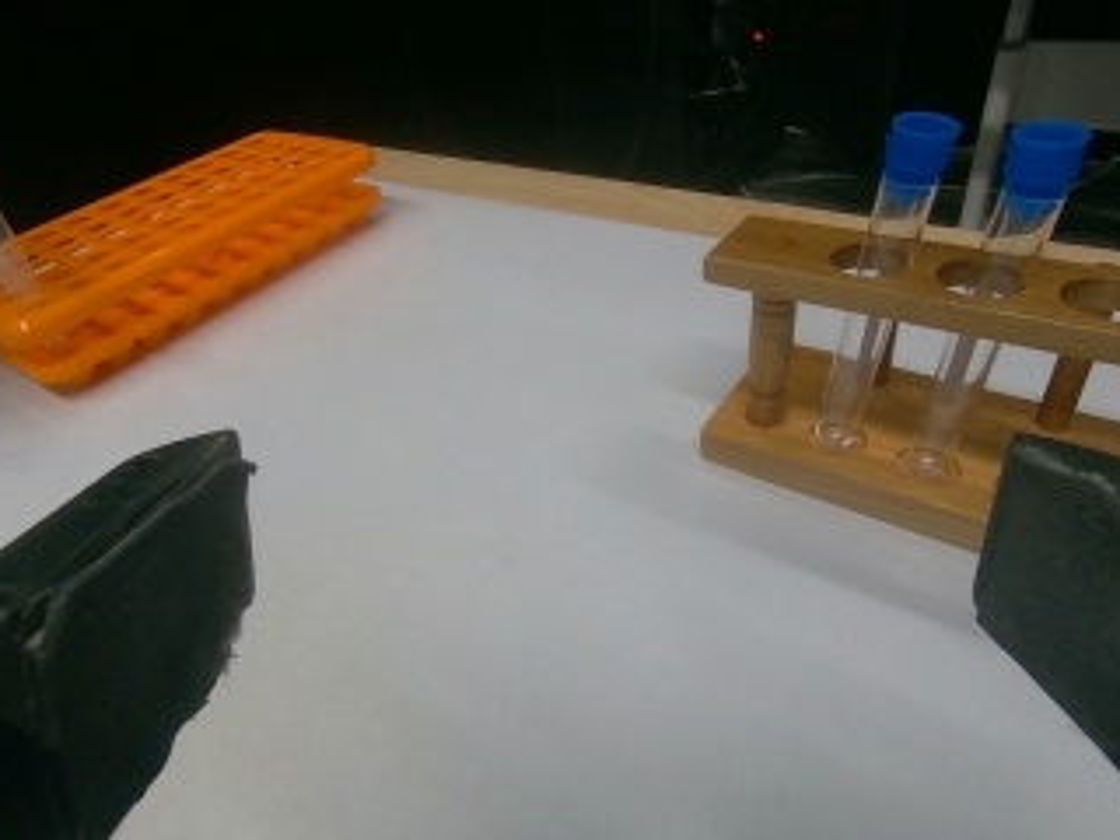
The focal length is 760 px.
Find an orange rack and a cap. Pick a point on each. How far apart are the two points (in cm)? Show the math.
Orange rack: pixel (166, 250), depth ~ 40.6 cm
Cap: pixel (1048, 141), depth ~ 17.6 cm
Offset across the image ~ 31.8 cm
Depth offset = 40.6 - 17.6 = 23.0 cm
Total distance = sqrt(offset across the image**2 + depth offset**2) = sqrt(31.8**2 + 23.0**2) = 39.2 cm
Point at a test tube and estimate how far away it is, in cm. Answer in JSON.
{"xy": [925, 131], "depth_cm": 19.3}
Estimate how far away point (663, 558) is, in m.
0.26
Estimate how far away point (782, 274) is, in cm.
22.4
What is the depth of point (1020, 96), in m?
1.42
